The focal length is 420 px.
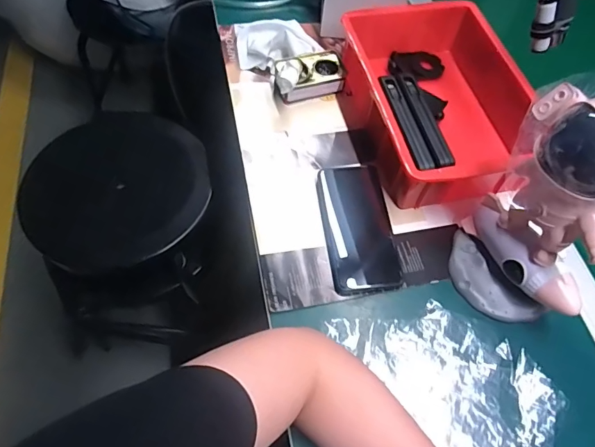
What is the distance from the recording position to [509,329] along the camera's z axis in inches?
17.72

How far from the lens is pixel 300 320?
450 millimetres

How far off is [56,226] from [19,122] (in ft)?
3.264

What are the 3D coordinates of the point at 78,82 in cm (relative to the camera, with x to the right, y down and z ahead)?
(-74.7, -48.2, 145.3)

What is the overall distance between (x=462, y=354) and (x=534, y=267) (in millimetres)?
116

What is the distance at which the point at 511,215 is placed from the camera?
1.428 ft

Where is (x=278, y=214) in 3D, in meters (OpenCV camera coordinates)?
(-0.023, -0.011, 0.508)

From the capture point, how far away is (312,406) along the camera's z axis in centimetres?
36.0

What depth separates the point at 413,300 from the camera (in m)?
0.463

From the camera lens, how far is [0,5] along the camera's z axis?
4.256 feet

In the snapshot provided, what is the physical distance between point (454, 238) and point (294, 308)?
211 millimetres

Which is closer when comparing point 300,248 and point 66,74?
point 300,248

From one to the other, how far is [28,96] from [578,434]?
1.716 meters

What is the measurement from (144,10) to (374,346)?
2.966ft

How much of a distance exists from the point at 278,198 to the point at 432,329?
23.5 cm

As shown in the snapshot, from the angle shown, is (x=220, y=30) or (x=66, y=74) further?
(x=66, y=74)

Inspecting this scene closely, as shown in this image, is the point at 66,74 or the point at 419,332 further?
the point at 66,74

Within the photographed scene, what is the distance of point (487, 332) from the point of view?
0.449m

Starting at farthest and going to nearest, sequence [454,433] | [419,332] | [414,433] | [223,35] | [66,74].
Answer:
[66,74] > [223,35] > [419,332] > [454,433] > [414,433]

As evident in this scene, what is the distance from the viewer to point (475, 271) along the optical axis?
0.475 metres

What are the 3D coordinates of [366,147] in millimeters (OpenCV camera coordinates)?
(93, -102, 557)

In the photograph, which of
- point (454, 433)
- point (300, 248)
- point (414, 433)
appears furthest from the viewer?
point (300, 248)

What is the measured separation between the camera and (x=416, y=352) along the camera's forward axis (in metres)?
0.439
